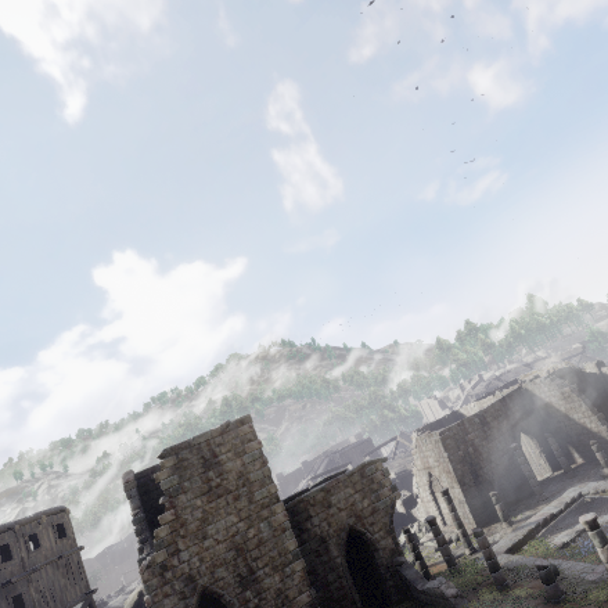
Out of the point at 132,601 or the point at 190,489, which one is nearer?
the point at 190,489

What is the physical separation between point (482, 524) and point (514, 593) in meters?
13.5

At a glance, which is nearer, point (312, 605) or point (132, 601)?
point (312, 605)

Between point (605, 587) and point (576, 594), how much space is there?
1.13 meters

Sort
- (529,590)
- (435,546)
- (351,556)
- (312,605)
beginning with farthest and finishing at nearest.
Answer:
(435,546), (351,556), (312,605), (529,590)

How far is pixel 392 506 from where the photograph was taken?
75.4ft

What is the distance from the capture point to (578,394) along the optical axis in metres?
31.9

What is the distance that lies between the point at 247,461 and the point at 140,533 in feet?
20.1

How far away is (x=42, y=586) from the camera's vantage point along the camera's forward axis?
94.9 ft

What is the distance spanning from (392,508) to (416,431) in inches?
818

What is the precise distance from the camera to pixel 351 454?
64107mm

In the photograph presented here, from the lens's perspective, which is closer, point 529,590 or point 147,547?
point 529,590

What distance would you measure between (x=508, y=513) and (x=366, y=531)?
14.6 m

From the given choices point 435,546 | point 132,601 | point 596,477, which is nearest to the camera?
point 596,477

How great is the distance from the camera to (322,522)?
2209 cm

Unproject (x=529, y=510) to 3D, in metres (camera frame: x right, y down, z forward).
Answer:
(15.47, 14.05, 29.05)

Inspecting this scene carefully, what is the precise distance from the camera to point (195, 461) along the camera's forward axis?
2092 cm

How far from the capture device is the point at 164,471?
2045 cm

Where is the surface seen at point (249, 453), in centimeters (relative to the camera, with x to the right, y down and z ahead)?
(-230, 696, 2147)

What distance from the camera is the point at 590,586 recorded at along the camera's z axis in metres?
16.7

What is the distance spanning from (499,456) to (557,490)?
450 centimetres

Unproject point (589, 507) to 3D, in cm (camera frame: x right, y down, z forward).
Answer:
(1738, 1238, 2546)

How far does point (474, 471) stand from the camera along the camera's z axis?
105 feet
